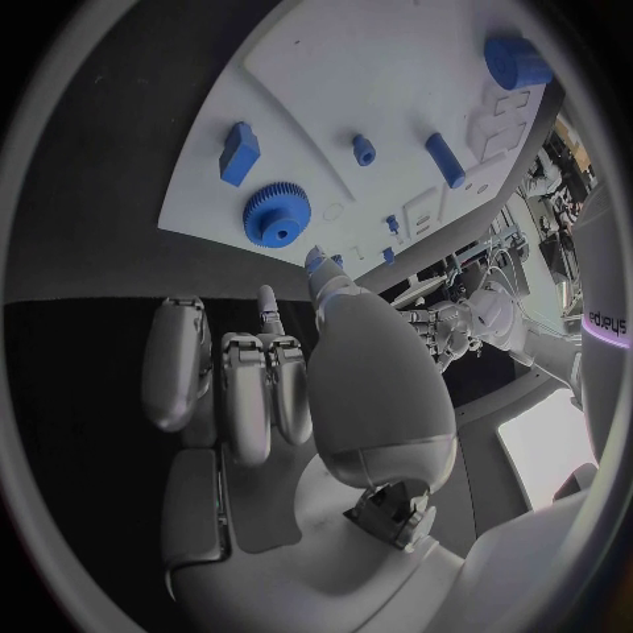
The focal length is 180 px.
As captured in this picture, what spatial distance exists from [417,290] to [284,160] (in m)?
1.712

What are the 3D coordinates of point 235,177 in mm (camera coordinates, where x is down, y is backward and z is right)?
(-59, -78, -40)

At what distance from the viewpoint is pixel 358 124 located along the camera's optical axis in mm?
83

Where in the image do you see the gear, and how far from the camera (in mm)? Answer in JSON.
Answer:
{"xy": [277, 215], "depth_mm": 127}

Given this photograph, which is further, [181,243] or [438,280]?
[438,280]

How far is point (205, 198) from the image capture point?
10.5 cm

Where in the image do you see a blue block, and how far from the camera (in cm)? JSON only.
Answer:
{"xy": [239, 150], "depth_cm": 6.7}

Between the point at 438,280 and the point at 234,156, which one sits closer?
the point at 234,156

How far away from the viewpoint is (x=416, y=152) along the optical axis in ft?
0.361

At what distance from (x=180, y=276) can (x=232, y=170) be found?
0.147 metres

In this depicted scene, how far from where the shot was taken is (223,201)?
11.4cm

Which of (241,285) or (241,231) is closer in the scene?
(241,231)

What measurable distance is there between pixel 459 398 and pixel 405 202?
2.856m

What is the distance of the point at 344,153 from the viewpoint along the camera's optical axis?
0.101 metres

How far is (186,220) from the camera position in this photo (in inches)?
4.44

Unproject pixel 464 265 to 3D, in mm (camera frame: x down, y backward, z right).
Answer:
(-349, -1163, 1310)

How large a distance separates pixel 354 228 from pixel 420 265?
47.6 cm

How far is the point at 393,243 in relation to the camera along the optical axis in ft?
0.988

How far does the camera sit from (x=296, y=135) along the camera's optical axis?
90mm
